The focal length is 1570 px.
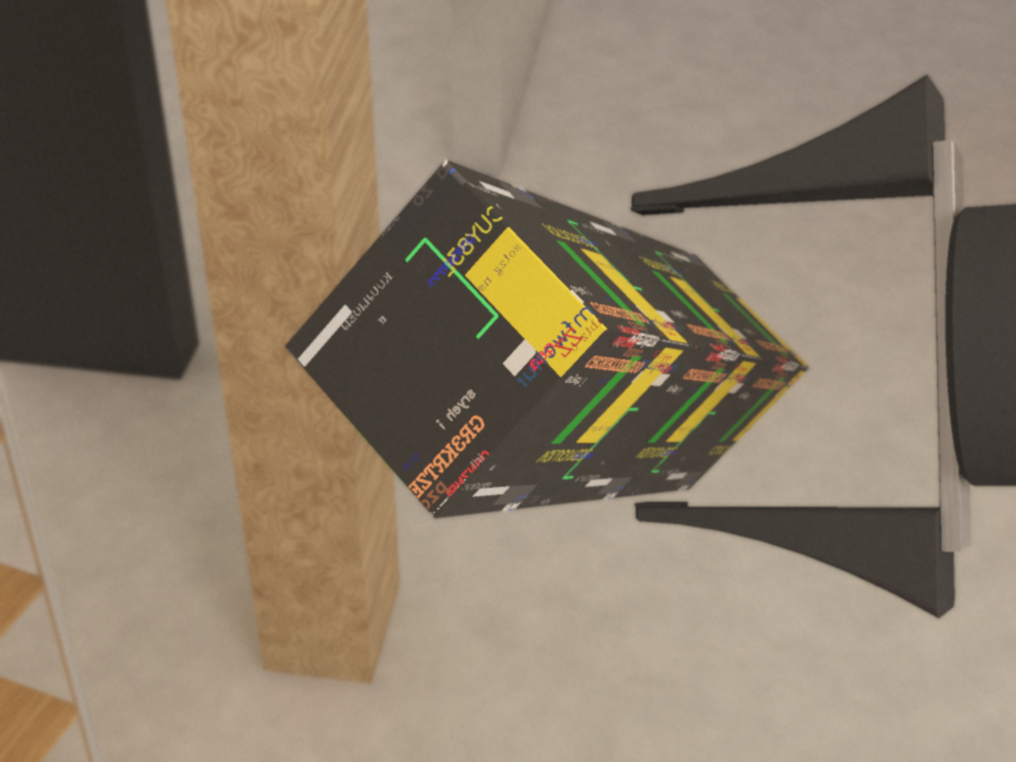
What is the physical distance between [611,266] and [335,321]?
86 mm

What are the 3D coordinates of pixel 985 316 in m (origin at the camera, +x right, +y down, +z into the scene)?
(0.125, -0.017, 0.408)

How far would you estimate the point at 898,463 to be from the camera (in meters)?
2.05

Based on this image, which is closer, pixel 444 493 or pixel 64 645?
pixel 444 493

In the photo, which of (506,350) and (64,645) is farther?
(64,645)

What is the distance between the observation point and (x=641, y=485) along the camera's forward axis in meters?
0.53

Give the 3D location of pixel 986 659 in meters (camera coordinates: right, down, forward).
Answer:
(0.548, 0.319, 1.792)

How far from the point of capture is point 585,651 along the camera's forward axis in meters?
1.80

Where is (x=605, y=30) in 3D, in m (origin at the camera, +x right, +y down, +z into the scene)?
(0.186, -0.669, 2.985)

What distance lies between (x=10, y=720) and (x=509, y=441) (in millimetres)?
1065

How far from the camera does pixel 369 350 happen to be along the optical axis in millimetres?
396

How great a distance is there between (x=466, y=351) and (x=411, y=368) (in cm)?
1.6

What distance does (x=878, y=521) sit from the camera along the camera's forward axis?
1.441 feet

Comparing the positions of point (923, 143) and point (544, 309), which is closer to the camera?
point (544, 309)

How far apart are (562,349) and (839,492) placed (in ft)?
5.53

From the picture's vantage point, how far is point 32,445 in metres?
2.07

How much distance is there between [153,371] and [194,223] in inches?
15.28

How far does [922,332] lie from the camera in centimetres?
226.2

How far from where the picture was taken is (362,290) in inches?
15.64

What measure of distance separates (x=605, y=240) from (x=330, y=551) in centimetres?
119.8

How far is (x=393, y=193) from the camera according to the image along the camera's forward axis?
8.335 feet

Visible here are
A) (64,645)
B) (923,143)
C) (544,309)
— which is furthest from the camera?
(64,645)

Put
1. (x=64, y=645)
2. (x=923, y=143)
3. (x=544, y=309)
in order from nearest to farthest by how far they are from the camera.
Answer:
(x=544, y=309) < (x=923, y=143) < (x=64, y=645)
